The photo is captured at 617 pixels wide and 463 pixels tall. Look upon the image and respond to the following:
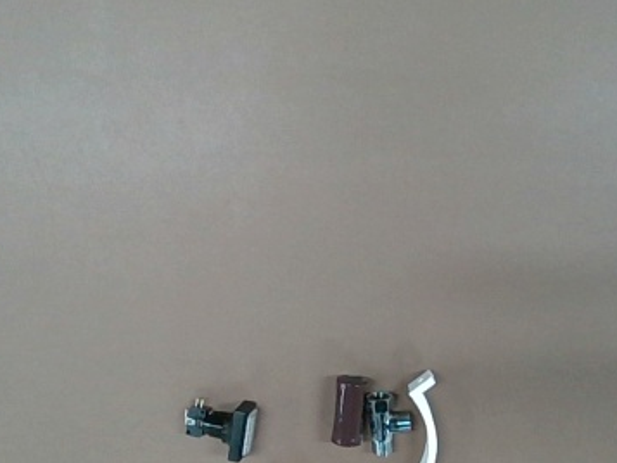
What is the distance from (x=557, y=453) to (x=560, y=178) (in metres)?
0.257

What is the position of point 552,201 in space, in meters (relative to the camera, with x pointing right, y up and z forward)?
(0.216, 0.026, 0.598)

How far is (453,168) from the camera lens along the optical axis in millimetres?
600

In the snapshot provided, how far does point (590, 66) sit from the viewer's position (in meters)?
0.589

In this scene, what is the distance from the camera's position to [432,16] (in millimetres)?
592

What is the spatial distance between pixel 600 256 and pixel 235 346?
0.342 m

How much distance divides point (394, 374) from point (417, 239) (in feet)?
0.415

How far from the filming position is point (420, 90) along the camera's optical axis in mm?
596

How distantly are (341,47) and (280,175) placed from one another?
12.1 cm

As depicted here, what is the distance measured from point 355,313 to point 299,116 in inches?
7.18

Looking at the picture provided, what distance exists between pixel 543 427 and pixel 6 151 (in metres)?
0.556

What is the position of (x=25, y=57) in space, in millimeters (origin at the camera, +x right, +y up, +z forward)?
(-248, 150, 607)

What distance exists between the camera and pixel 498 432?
2.014 ft

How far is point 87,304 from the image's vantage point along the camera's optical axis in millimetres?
620

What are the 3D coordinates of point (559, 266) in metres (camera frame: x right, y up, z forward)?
(0.226, -0.033, 0.602)

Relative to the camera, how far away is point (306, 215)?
60.7 centimetres

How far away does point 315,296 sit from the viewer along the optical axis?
0.612 meters

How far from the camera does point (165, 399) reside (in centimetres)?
62.3
